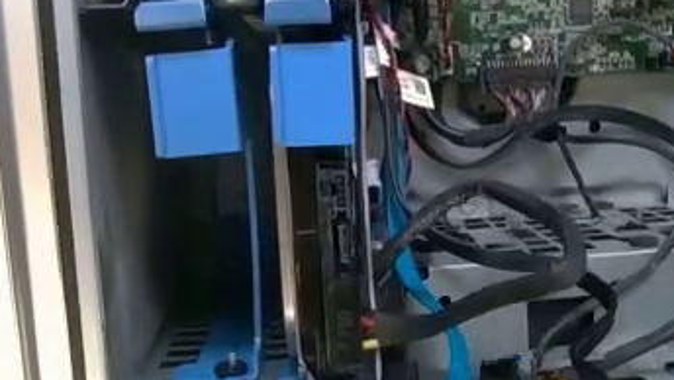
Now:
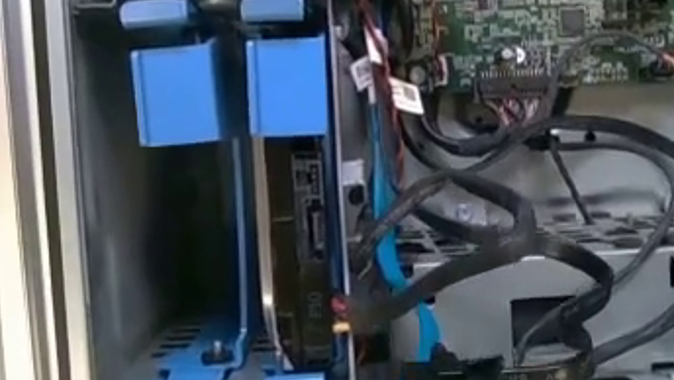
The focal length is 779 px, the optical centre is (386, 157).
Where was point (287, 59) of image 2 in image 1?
[313, 65]
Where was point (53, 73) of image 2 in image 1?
[64, 82]
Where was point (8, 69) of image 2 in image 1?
out of view
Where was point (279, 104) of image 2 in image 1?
[304, 113]
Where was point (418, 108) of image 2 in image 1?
[428, 102]
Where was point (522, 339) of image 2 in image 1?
[540, 342]
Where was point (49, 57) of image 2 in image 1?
[59, 65]
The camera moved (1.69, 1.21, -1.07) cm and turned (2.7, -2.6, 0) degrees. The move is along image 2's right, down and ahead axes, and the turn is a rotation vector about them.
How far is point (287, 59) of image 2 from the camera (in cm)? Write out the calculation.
Match in image 1: (313, 65)
Lens distortion: small
Without the rotation = (313, 65) rotated by (-2.7, 2.6, 0) degrees = (349, 102)
Parallax in x = 349 - 287 = 62 px
Pixels from centre = 349 - 386 = -37 px
Depth = (focal length * move right - pixels from centre * move ahead) / parallax = (779 * 1.69 - (-37) * (-1.07)) / 62 = (1316.51 - 39.59) / 62 = 1276.92 / 62 = 20.6 cm
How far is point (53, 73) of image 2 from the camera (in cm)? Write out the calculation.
Match in image 1: (64, 82)
Lens distortion: small
Without the rotation = (64, 82) rotated by (-2.7, 2.6, 0) degrees = (106, 120)
Parallax in x = 106 - 53 = 53 px
Pixels from centre = 106 - 386 = -280 px
Depth = (focal length * move right - pixels from centre * move ahead) / parallax = (779 * 1.69 - (-280) * (-1.07)) / 53 = (1316.51 - 299.6) / 53 = 1016.91 / 53 = 19.2 cm
